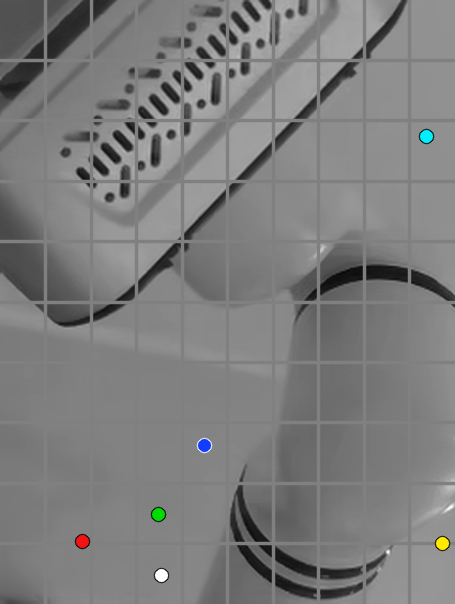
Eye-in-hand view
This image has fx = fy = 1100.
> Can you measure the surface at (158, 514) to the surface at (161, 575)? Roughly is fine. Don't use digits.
ten centimetres
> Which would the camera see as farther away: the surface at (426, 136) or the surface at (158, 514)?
the surface at (158, 514)
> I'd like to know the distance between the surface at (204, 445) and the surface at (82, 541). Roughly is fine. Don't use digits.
twenty-five centimetres
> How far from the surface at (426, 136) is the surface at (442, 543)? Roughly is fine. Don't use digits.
one hundred twenty-seven centimetres
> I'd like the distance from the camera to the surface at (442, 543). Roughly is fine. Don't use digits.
two hundred one centimetres
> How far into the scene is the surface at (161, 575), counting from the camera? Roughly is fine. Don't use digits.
one hundred eighty-six centimetres
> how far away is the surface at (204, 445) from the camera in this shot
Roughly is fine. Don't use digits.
one hundred ninety centimetres
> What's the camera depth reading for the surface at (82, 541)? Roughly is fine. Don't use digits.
one hundred eighty-five centimetres
